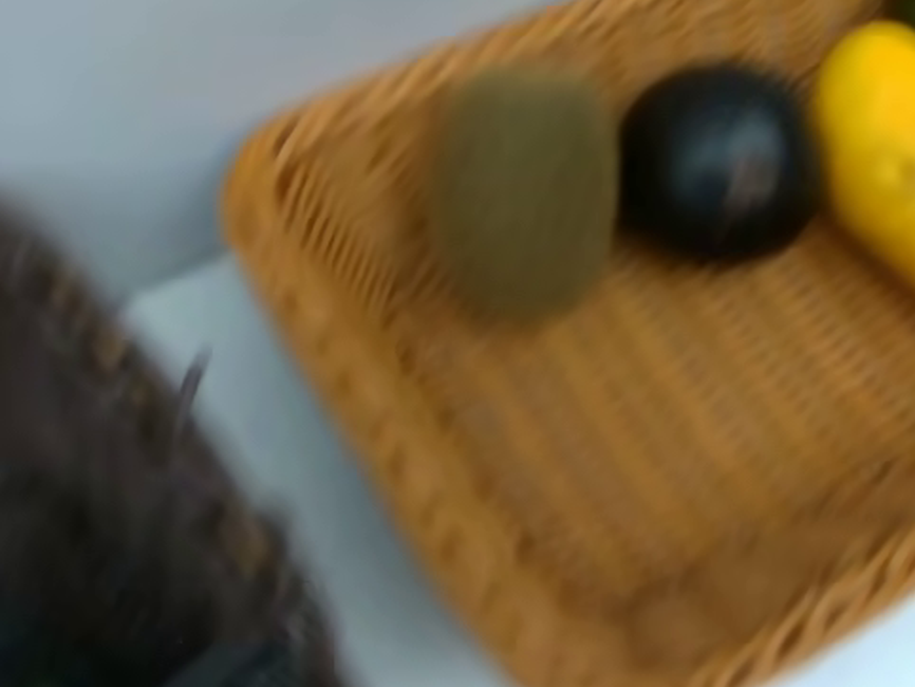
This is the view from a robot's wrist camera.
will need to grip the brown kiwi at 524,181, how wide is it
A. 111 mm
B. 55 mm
B
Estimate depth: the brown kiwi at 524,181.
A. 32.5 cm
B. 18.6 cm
A
